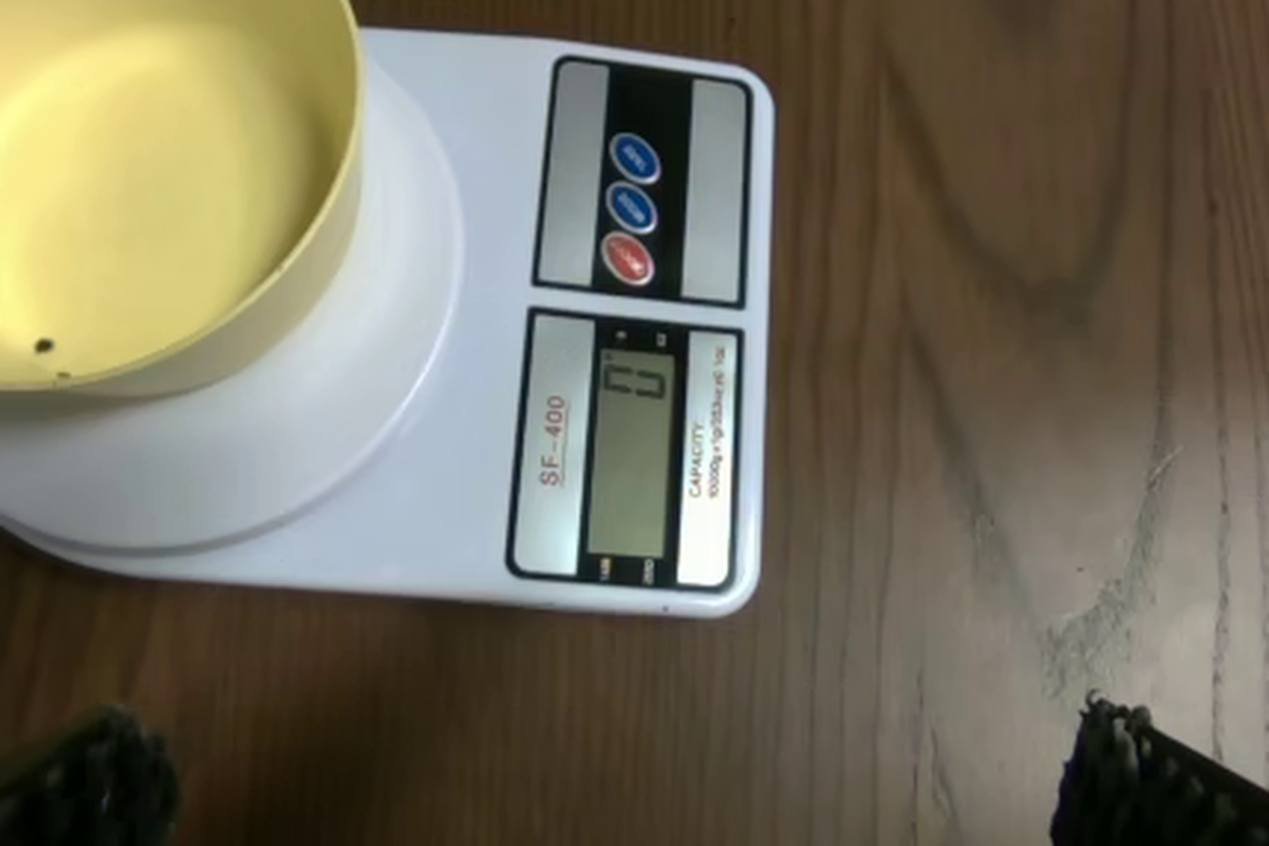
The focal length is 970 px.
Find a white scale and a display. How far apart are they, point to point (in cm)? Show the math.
White scale: at (486, 445), depth ≈ 23.6 cm
Display: at (631, 462), depth ≈ 23.9 cm
Gap across the image ≈ 3.6 cm
Depth gap = 23.9 - 23.6 = 0.3 cm
Distance = √(gap across the image² + depth gap²) = √(3.6² + 0.3²) = 3.6 cm
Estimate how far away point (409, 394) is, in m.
0.230
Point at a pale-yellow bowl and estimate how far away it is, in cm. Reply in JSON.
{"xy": [54, 125], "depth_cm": 22.9}
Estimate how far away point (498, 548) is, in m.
0.231
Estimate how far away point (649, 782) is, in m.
0.238
